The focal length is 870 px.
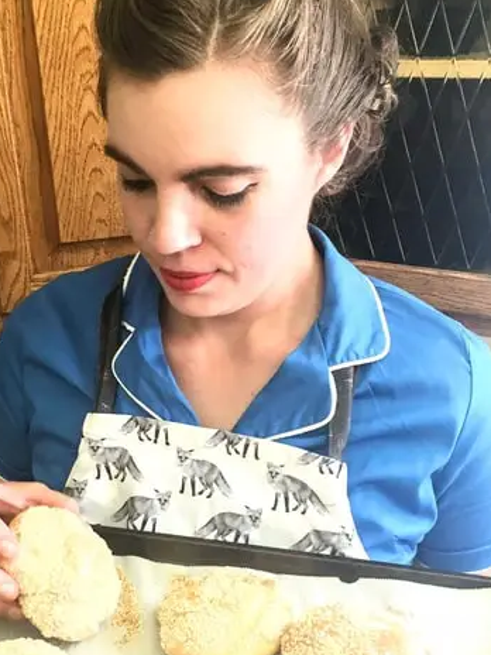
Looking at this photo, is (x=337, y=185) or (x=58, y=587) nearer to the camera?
(x=58, y=587)

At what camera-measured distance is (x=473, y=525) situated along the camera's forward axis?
93 centimetres

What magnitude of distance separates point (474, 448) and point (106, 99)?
505 mm

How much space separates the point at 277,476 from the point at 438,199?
68 centimetres

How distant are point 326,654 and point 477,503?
288 millimetres

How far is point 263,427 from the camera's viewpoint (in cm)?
88

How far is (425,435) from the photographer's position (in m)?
0.88

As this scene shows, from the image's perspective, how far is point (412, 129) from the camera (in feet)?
4.48

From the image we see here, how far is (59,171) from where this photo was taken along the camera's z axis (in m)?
1.26

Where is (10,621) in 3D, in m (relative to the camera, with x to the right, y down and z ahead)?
(-0.21, 0.27, 0.77)

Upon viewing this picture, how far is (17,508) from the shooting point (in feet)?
2.68

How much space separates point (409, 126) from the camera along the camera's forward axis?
137 centimetres

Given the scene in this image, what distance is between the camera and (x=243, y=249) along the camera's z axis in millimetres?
816

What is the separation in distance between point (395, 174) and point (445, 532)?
2.13 feet

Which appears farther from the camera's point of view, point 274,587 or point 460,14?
point 460,14

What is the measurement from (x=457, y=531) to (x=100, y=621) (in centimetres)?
40

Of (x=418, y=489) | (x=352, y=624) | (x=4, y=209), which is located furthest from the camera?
(x=4, y=209)

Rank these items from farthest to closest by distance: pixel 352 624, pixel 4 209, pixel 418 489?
pixel 4 209, pixel 418 489, pixel 352 624

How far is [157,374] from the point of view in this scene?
3.01 feet

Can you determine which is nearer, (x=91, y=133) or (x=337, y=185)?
(x=337, y=185)

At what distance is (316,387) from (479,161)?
23.7 inches

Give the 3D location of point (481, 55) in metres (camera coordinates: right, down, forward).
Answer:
(0.34, -0.39, 1.29)

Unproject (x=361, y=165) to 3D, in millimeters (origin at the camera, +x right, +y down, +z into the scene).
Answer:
(142, -197, 1083)
